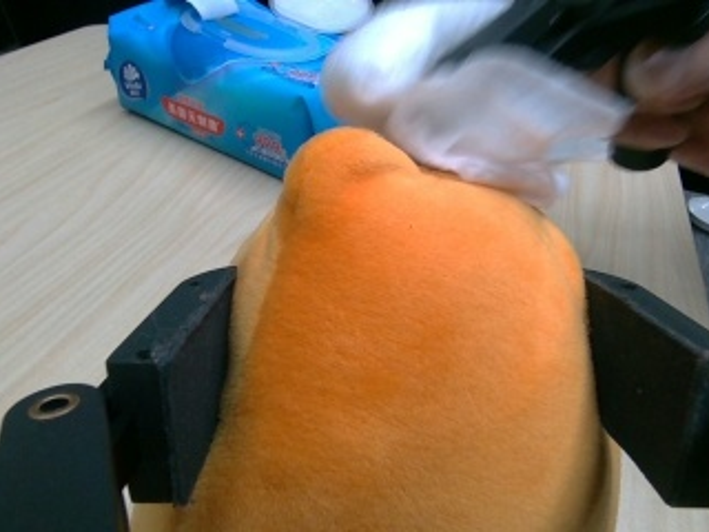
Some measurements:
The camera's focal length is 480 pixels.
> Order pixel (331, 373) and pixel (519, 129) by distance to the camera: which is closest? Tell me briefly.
Pixel (331, 373) sits closer.
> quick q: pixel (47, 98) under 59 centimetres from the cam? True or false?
True.
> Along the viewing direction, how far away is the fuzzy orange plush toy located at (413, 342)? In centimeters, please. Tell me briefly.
Around 7.5 centimetres.
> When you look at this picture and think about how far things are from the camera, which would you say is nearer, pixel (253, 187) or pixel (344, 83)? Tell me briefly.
Pixel (344, 83) sits closer.
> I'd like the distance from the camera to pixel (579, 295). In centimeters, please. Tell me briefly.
Close to 8.9 centimetres.
